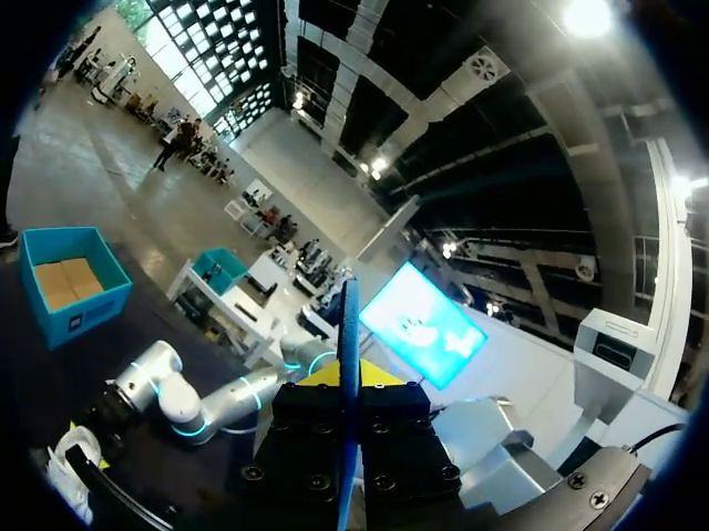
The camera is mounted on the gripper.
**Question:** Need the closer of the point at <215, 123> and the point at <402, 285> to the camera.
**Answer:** Looks like the point at <402, 285>.

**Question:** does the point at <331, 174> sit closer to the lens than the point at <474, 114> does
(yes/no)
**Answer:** no

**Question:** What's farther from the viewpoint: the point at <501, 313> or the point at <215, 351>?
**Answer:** The point at <501, 313>, by depth.

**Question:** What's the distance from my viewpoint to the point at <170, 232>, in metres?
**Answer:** 2.80 m or so.

